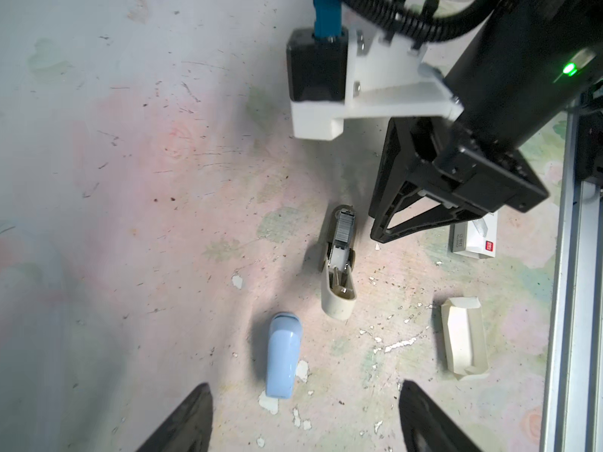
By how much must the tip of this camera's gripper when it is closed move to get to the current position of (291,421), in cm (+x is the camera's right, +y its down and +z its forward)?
(-0.8, 10.0, 11.8)

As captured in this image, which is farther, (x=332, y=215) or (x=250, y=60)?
(x=250, y=60)

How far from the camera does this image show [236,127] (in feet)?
0.876

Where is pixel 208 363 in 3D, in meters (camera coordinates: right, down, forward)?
(-0.081, 0.112, 0.215)

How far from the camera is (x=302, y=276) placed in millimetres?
237

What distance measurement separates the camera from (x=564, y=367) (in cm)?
23.4

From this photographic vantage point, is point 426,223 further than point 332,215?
No

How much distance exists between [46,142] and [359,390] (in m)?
0.365

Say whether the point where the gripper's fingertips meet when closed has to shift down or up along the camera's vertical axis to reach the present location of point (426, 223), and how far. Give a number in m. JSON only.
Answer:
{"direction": "up", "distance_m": 0.058}

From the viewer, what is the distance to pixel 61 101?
0.262 metres

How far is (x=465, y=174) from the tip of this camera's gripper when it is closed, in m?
0.120

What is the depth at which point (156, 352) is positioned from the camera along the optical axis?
0.215 meters

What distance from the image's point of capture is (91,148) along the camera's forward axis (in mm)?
253

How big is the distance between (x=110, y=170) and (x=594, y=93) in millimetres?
524

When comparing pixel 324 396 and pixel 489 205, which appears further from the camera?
pixel 324 396

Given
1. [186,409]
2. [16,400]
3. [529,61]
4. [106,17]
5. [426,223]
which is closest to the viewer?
[186,409]

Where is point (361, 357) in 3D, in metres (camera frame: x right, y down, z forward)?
(0.055, 0.113, 0.223)

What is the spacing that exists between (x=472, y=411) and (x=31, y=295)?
0.405 m

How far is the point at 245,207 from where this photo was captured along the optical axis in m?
0.248

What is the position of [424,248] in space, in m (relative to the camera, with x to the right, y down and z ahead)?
(0.122, 0.023, 0.250)

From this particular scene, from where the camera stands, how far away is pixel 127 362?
0.211 m

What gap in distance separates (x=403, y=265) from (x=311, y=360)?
0.121m

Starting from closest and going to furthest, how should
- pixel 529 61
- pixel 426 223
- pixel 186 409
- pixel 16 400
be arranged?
pixel 186 409 → pixel 529 61 → pixel 426 223 → pixel 16 400

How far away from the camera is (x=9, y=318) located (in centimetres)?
21.4

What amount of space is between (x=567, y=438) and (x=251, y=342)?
306 millimetres

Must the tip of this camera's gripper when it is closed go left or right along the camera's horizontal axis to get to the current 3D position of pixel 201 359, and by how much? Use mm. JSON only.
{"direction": "left", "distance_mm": 87}
